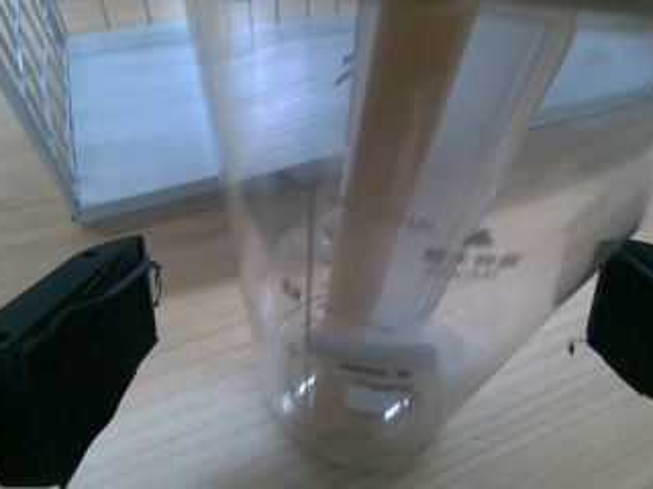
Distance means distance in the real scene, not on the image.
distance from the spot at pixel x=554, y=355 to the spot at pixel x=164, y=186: 18.4cm
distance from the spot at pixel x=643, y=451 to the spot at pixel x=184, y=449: 16.1cm
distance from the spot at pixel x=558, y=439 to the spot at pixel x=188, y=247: 16.5cm
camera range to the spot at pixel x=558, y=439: 15.7cm
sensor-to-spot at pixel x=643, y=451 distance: 15.6cm
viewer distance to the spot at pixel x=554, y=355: 17.6cm
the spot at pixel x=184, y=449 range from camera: 14.9cm
